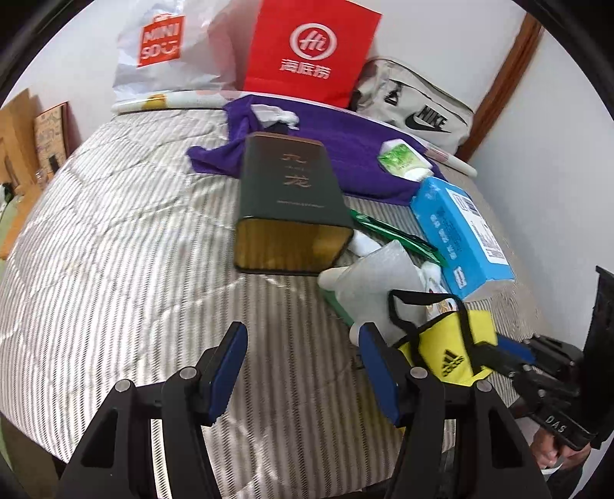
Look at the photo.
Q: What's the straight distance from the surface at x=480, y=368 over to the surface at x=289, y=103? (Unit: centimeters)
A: About 44.1 cm, straight-line.
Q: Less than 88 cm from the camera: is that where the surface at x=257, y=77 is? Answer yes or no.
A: yes
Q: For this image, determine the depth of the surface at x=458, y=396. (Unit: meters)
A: Maybe 0.061 m.
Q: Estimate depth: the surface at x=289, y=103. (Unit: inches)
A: 13.3 in.
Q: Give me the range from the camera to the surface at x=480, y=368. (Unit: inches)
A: Around 4.5 in.
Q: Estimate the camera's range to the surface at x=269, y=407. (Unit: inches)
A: Somewhere near 5.3 in.
